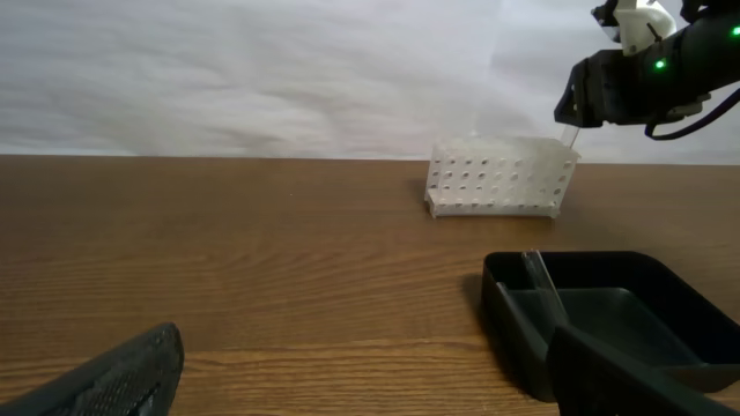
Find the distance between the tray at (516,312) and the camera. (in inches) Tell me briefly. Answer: Roughly 11.7 inches from the viewpoint.
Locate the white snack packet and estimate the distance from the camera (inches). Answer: This image doesn't seem to have a white snack packet in it.
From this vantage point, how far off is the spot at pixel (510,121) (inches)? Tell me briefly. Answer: About 25.2 inches.
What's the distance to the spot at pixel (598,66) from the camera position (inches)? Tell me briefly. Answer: About 14.0 inches from the camera.
